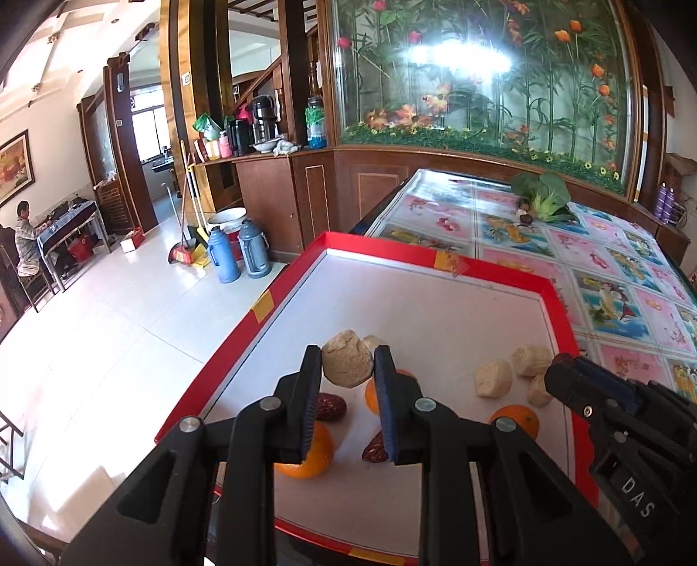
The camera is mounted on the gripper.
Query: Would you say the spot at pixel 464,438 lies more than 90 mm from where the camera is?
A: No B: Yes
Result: A
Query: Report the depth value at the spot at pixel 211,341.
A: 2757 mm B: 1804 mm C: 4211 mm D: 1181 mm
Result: D
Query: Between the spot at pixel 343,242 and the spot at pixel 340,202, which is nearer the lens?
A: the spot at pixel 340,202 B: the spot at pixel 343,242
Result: B
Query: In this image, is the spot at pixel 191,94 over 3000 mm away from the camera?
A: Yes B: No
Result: B
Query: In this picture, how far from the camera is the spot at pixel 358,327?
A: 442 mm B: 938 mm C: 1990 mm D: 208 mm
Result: D
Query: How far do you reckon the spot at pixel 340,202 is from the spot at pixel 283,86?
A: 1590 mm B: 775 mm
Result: B
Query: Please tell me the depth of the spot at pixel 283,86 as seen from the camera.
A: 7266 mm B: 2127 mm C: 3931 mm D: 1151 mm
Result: D
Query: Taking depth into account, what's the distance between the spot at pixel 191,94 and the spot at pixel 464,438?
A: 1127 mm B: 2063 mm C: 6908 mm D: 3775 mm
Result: B
